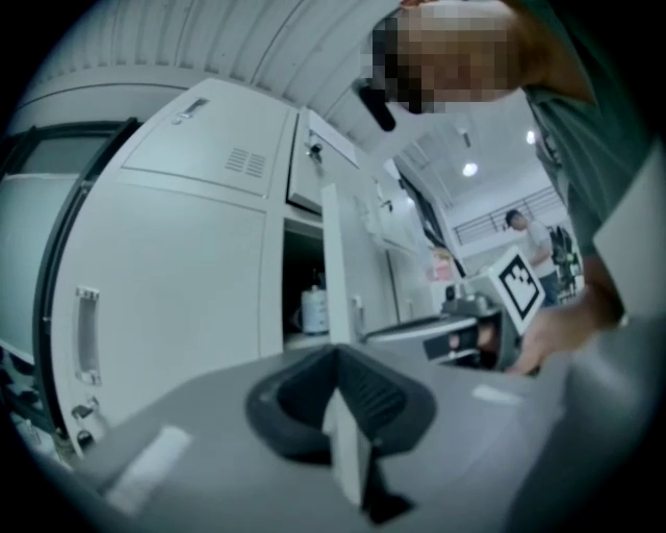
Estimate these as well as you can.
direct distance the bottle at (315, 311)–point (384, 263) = 0.2 meters
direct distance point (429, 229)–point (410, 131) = 2.8 meters
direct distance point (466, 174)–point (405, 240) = 7.0 meters
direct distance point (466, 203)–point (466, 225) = 0.9 meters
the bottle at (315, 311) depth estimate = 0.3 meters
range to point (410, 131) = 1.1 meters
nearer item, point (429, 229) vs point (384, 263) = point (384, 263)
